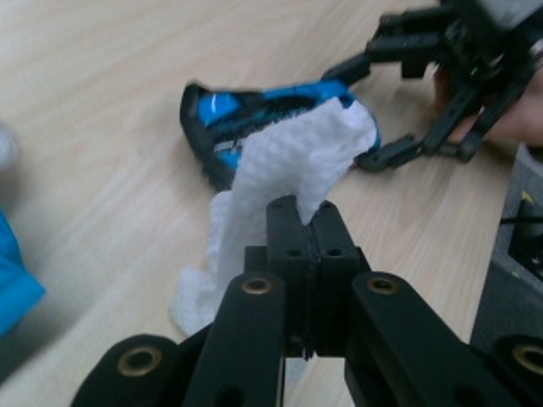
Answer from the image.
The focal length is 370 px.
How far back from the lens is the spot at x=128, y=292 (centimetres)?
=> 17.9 cm
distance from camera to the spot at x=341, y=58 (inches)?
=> 13.0 in
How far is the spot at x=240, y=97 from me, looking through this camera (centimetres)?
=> 22.7 cm
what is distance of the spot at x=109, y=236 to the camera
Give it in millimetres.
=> 188 mm
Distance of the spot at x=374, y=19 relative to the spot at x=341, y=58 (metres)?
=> 0.089 m
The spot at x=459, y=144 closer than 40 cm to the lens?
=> yep
